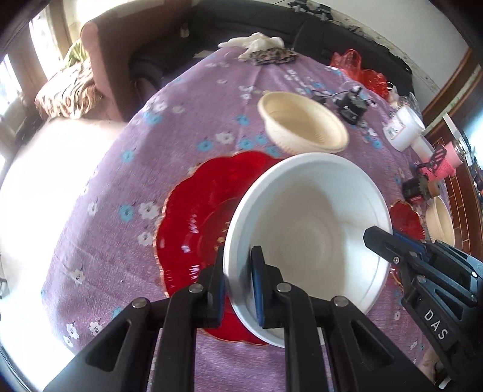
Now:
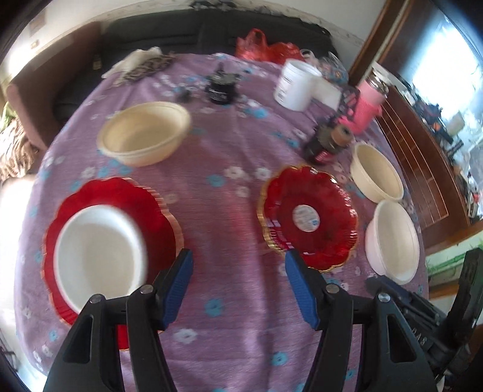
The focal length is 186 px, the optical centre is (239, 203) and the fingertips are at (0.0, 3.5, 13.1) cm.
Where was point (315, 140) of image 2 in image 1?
[415, 185]
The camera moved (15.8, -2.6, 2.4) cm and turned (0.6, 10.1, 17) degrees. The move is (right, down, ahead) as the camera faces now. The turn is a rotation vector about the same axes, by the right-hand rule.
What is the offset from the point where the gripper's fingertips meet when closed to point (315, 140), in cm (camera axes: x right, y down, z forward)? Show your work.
Same point in image 1: (415, 185)
Lens distortion: too large to triangulate
Estimated depth ≈ 28.3 cm
Right of the camera ≈ 12.8 cm
Down from the camera ≈ -10.8 cm
Offset = (right, down, depth) - fingertips = (12.8, -10.8, 28.3) - (0.0, 3.5, 13.1) = (12.8, -14.3, 15.2) cm
Between the fingers? no
